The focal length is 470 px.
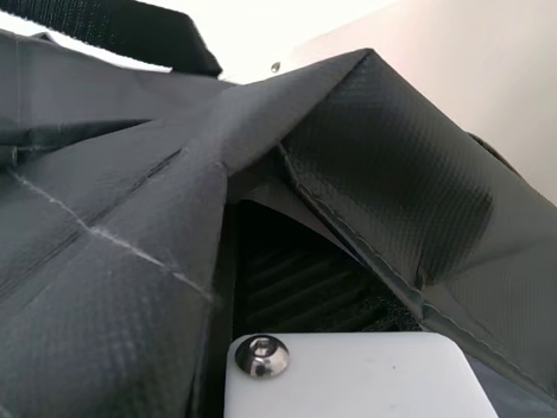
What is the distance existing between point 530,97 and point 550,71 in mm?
22

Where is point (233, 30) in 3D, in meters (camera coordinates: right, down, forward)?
(-0.057, -0.227, 0.578)

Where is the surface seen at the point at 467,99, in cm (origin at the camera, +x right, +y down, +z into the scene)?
(16.1, -9.4, 40.5)

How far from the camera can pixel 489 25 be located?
0.40 metres

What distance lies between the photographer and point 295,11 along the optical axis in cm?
52.2

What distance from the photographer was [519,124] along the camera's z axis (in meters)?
0.37

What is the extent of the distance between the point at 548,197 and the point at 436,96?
13.6cm

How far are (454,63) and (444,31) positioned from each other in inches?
1.47

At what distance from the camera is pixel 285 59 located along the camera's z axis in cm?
61.4

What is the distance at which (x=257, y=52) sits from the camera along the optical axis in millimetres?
631

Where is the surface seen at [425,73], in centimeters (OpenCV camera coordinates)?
(13.8, -12.8, 44.2)

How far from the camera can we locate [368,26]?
50.9 cm

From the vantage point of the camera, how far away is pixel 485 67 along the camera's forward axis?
1.304 ft

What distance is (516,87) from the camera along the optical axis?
0.37m

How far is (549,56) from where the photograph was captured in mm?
359
